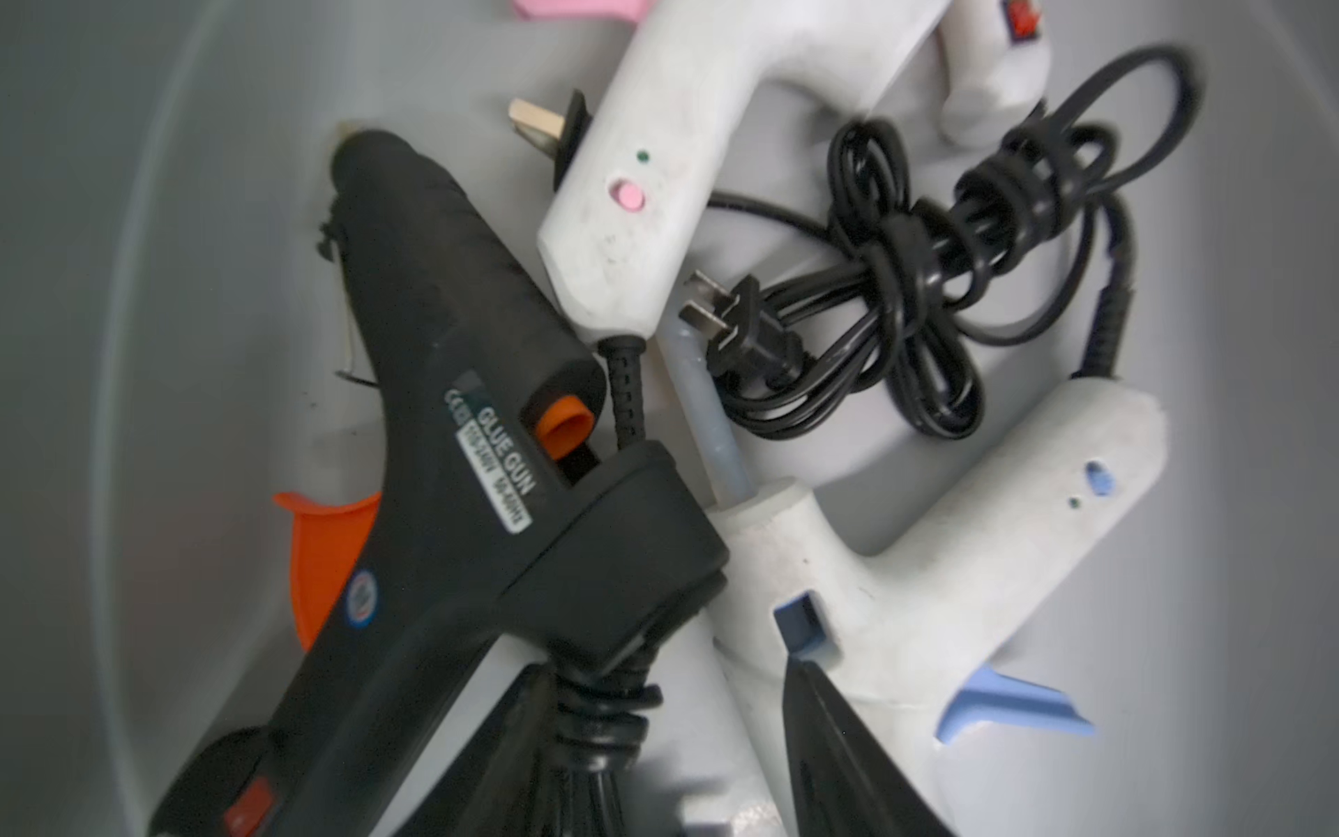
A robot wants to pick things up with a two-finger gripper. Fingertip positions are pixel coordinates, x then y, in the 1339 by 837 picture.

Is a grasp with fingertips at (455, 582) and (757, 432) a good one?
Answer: No

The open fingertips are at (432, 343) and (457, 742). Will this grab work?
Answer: No

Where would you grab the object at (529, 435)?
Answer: [[595, 684], [634, 332]]

